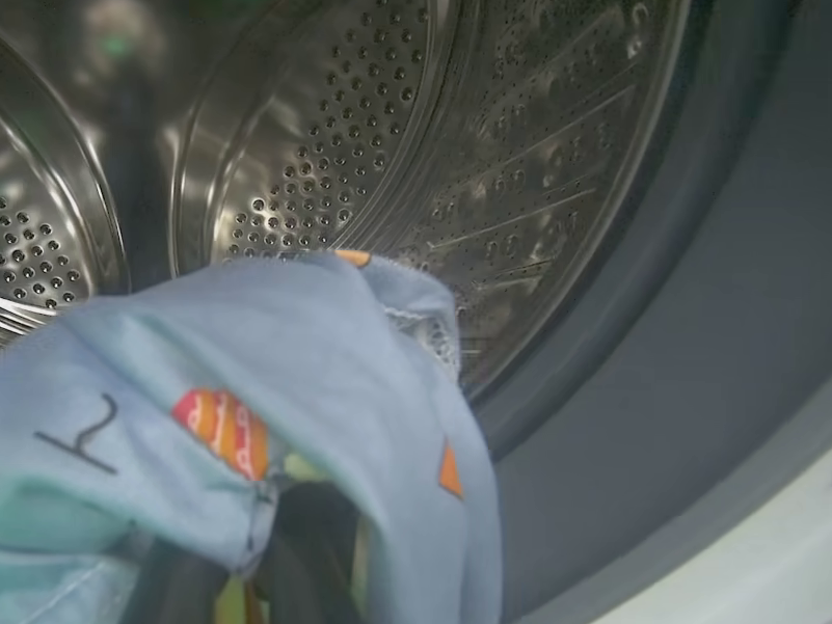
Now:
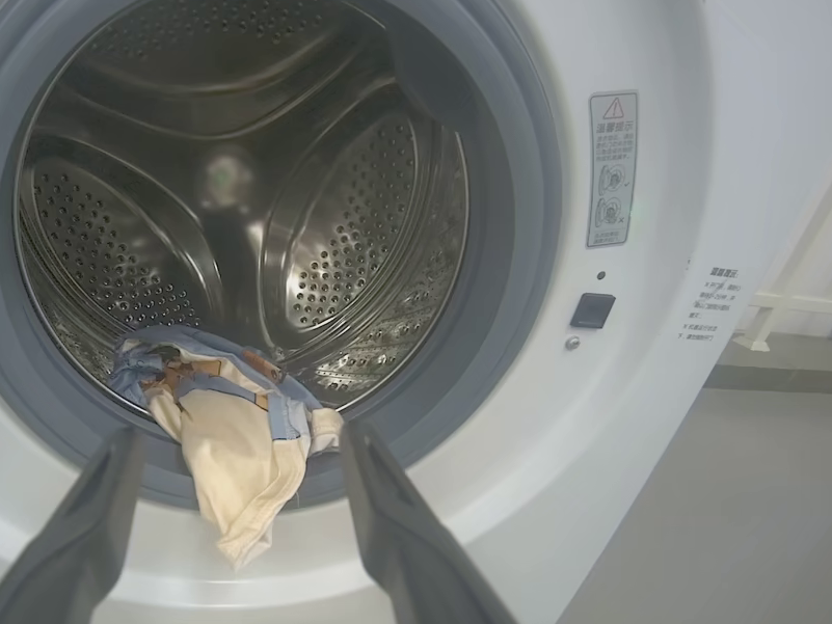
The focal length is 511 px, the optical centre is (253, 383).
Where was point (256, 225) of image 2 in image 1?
[169, 128]
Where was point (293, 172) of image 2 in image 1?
[235, 43]
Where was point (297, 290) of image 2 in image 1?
[228, 238]
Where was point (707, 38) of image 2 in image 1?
out of view
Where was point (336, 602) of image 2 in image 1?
out of view
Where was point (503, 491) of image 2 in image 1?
out of view
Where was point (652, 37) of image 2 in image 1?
out of view
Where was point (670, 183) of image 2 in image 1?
out of view
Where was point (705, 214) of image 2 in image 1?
out of view
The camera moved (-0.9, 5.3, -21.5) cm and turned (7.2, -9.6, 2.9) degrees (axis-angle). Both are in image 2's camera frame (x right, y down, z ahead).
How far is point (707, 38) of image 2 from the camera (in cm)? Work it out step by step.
Match in image 1: out of view, so can't triangulate
Estimated depth ≈ 22.4 cm
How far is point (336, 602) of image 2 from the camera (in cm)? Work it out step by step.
Match in image 1: out of view, so can't triangulate
Estimated depth ≈ 39.7 cm
